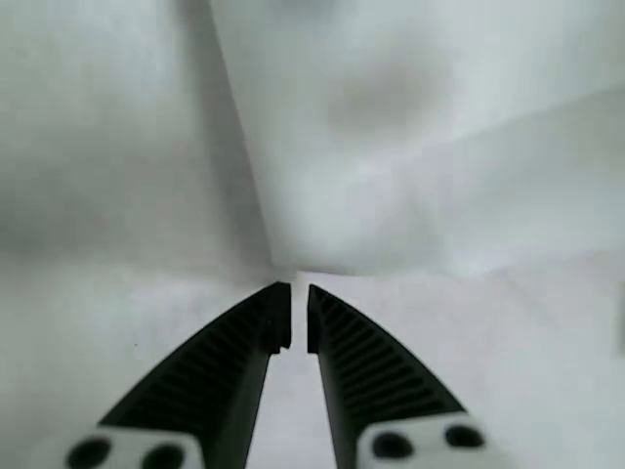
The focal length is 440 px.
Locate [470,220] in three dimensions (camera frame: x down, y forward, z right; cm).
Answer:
(-0.4, 12.2, 4.4)

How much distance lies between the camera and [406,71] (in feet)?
0.34

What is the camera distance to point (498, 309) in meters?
0.14

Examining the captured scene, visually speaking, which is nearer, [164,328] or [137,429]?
[137,429]

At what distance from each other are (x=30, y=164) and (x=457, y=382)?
14.3 centimetres

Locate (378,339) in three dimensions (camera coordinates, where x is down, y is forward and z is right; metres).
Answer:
(0.025, 0.106, 0.016)

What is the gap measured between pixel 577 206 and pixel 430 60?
0.06 m

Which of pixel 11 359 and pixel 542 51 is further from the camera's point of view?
pixel 11 359

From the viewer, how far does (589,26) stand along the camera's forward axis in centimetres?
10.1

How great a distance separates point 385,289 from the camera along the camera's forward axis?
0.431ft

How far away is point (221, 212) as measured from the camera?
0.395 ft

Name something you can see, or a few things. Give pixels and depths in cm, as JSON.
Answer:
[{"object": "shirt", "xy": [410, 147], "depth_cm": 11.3}]

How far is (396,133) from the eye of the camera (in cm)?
11.1

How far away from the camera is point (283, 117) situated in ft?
0.36

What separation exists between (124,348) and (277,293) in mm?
55

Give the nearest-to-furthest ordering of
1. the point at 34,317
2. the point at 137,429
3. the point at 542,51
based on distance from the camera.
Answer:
the point at 137,429
the point at 542,51
the point at 34,317

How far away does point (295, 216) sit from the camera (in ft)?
0.40

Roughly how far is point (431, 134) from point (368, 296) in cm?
5.0
